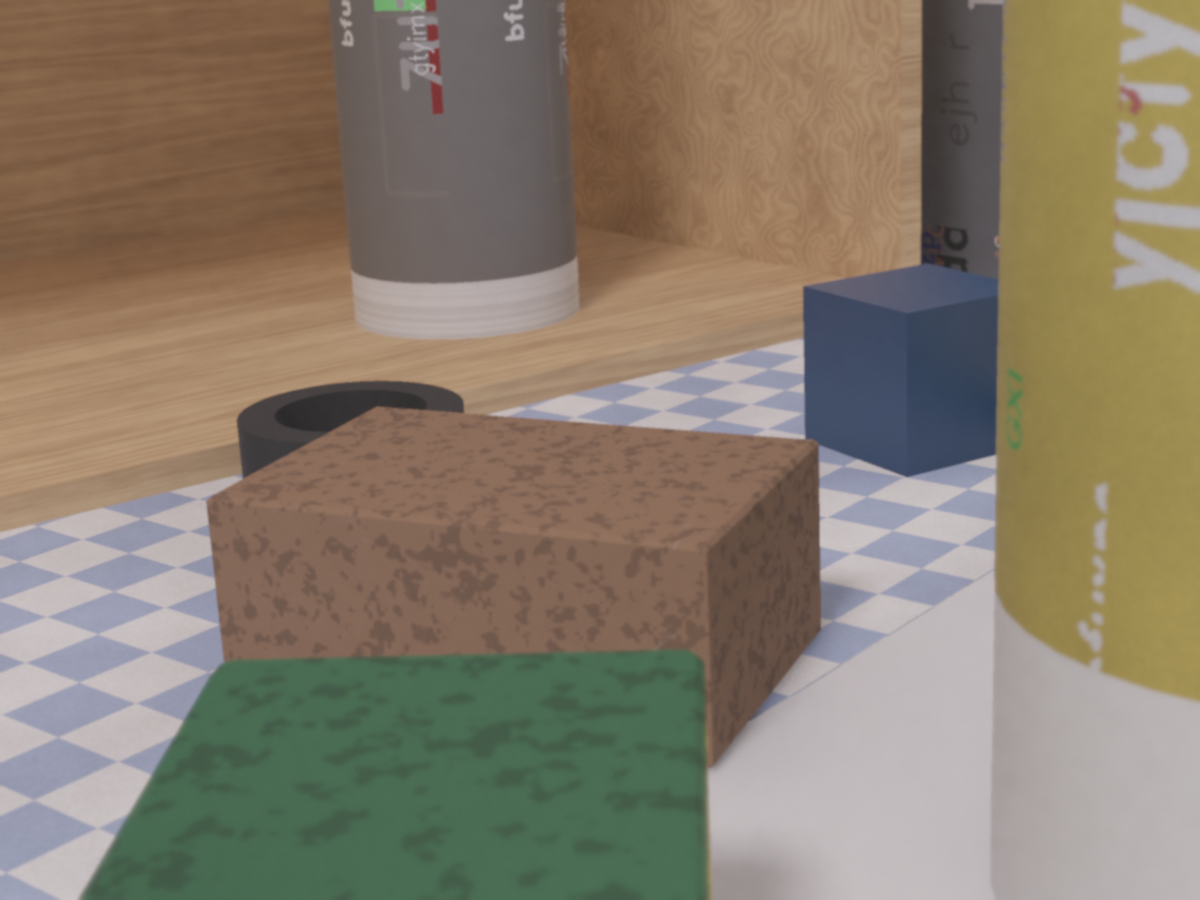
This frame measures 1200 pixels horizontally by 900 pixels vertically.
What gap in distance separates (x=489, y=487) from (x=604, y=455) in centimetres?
2.3

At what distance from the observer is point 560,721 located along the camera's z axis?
7.91 inches

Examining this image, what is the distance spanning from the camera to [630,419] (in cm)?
45.5

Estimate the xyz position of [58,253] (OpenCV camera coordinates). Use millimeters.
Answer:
(-184, -67, 654)

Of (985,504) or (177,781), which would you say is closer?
(177,781)

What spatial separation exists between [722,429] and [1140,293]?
9.90 inches

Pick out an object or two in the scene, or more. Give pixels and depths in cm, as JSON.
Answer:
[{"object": "cube", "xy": [903, 367], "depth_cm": 39.7}]

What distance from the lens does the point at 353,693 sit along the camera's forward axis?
21.0cm

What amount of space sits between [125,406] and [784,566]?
0.699ft

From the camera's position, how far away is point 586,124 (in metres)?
0.644

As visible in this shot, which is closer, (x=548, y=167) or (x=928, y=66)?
(x=548, y=167)

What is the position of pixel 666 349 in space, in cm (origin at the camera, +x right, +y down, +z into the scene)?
(1.7, -2.6, 49.5)

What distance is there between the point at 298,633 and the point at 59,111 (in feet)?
1.305

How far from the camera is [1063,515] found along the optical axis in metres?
0.209

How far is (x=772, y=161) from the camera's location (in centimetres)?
57.4

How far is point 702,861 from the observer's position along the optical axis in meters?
0.173

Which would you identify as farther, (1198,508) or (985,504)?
(985,504)

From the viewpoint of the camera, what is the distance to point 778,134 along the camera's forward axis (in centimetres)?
56.9
